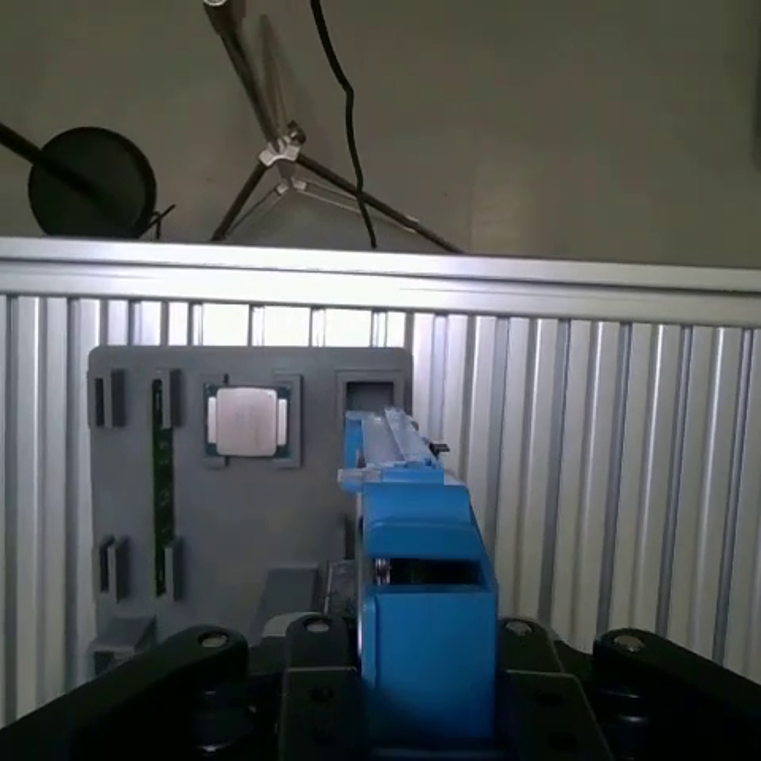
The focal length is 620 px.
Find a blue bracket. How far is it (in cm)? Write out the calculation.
Position in the image: (428, 587)
Endpoints: (361, 583), (491, 568)
Apparent size = √((491 − 361)² + (583 − 568)²) = 131 px
Physical size ≈ 2.1 cm
Depth = focal length × physical size / apparent size = 620 × 2.1 / 131 = 9.9 cm
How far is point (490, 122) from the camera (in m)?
1.20
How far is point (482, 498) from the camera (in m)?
0.40
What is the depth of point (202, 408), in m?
0.39
